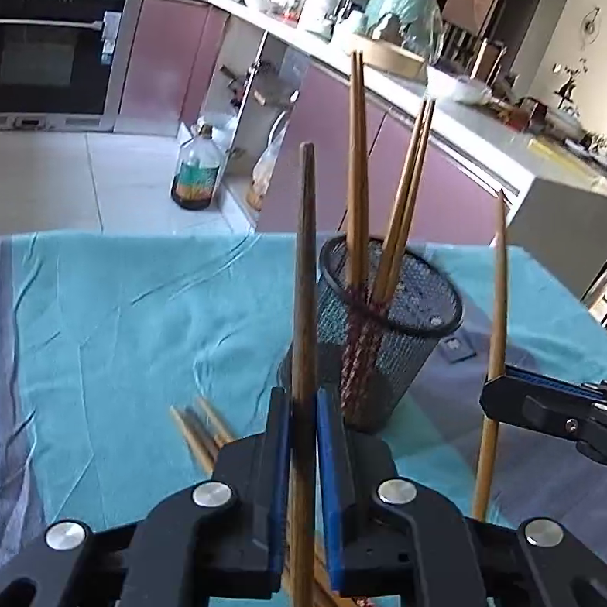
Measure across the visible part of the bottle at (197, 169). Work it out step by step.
Real span ~ 34.7 cm
Endpoints: (186, 208), (210, 126)
Span in the image = sqrt((210 - 186)**2 + (208 - 126)**2) = 85 px
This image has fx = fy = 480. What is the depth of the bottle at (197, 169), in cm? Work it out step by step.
Depth = focal length * real span / span in the image = 480 * 34.7 / 85 = 196.0 cm
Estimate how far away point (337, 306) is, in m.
0.25
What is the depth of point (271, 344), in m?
0.34
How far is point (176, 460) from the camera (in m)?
0.24
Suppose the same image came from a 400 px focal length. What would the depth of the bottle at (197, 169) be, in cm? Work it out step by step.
Depth = focal length * real span / span in the image = 400 * 34.7 / 85 = 163.3 cm
